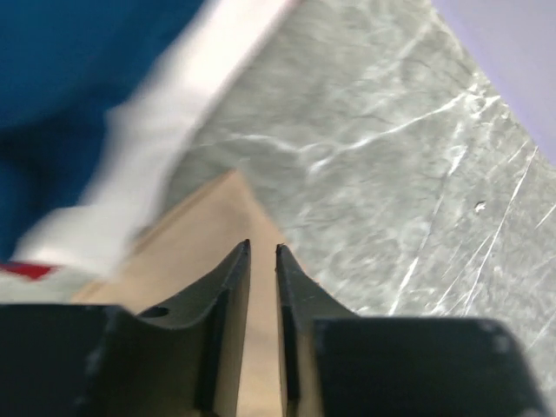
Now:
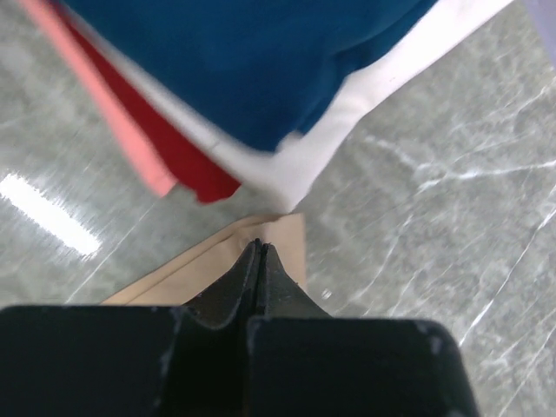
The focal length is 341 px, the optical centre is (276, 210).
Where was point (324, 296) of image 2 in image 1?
hidden
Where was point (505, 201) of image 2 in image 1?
[408, 158]
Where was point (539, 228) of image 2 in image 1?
[449, 174]
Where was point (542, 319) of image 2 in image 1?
[470, 258]
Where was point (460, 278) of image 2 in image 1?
[378, 248]
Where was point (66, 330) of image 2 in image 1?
on the gripper
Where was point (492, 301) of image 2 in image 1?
[416, 258]
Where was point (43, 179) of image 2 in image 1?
out of view
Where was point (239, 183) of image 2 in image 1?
moved
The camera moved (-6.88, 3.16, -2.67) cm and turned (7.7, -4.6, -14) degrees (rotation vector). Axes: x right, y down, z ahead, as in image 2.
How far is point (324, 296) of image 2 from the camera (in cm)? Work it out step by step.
In image 1: hidden, so can't triangulate
Depth by eye ≈ 26.3 cm
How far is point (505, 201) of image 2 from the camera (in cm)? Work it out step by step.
In image 1: (408, 158)
Lens distortion: small
With the camera's turn undone = (408, 158) rotated by (-7.7, 4.6, 14) degrees = (443, 241)
Parallax in x = 443 − 505 = -62 px
Pixels from centre = 443 − 276 = 167 px
Depth = (focal length × move right − pixels from centre × move ahead) ÷ parallax = (341 × (-6.88) − 167 × (-2.67)) ÷ (-62) = (-2346.08 − (-445.89)) ÷ (-62) = -1900.19 ÷ (-62) = 30.6 cm
